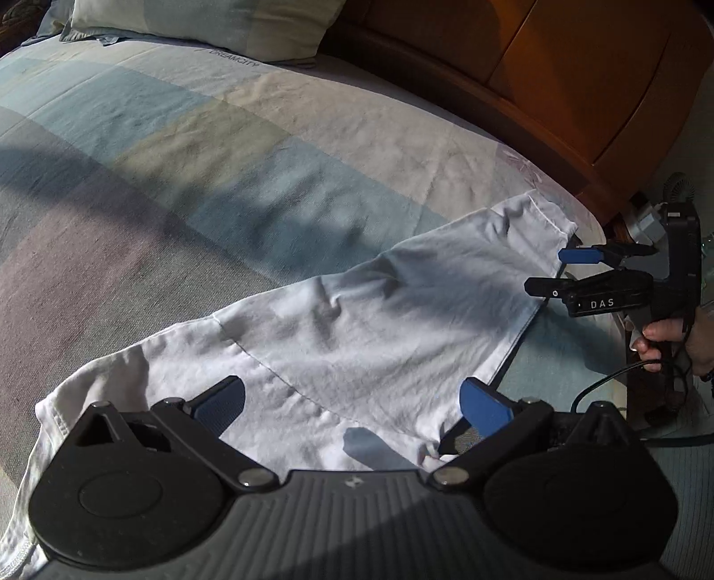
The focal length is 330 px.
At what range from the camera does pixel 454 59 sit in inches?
18.22

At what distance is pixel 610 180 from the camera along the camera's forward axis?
0.48 metres

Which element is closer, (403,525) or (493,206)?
(403,525)

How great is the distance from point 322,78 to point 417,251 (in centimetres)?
35.1

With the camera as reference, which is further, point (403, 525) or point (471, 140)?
point (471, 140)

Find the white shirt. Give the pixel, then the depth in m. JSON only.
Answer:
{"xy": [357, 321], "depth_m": 0.243}

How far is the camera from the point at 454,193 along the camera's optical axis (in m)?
0.37

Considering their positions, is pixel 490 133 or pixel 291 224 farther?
pixel 490 133

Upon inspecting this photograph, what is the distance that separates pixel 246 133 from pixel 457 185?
25.8cm

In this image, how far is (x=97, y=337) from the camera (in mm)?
173

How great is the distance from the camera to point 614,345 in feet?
1.16

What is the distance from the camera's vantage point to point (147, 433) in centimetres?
8.1

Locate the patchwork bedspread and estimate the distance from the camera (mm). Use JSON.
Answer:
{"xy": [201, 147], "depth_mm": 286}

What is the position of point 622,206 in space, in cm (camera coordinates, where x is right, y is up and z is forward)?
(56.2, 19.8, 50.6)

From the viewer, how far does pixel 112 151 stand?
24.8 centimetres

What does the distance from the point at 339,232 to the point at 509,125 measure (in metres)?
0.45

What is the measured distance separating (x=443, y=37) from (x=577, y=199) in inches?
16.07

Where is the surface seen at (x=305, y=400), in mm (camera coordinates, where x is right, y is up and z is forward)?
(-30, -62, 199)

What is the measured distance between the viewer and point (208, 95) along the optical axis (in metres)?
0.34
